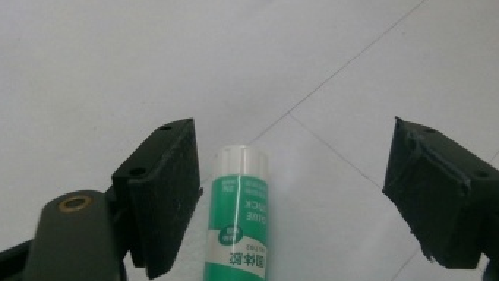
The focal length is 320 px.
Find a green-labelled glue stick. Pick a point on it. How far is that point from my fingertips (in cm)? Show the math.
Where the fingertips would meet: at (286, 159), depth ~ 10.8 cm
Green-labelled glue stick: at (236, 245), depth ~ 11.8 cm
Ahead = object depth - fingertip depth = 11.8 - 10.8 = 1.0 cm
Right of the fingertips ~ -1.8 cm
Down from the fingertips ~ 3.1 cm
Total distance = sqrt(ahead**2 + right**2 + down**2) = sqrt(1.0**2 + (-1.8)**2 + 3.1**2) = 3.7 cm
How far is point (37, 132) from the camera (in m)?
0.174
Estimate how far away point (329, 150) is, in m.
0.162
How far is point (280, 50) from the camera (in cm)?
19.5
